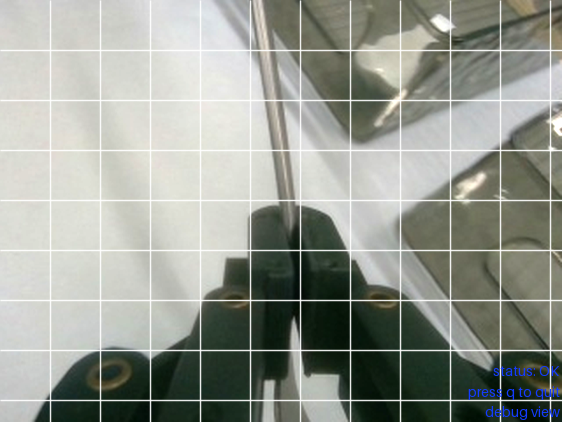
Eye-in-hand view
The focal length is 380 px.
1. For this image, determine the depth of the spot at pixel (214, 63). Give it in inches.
8.4
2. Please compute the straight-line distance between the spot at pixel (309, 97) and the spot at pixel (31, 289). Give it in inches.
6.8
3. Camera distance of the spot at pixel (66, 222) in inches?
6.0
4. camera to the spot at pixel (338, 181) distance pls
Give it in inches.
8.2
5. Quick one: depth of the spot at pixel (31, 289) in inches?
5.4
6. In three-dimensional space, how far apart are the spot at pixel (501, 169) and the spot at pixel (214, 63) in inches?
6.0
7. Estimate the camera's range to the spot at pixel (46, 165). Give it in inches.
6.2
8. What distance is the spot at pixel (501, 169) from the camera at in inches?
6.0
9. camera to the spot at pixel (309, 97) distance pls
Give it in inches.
8.9
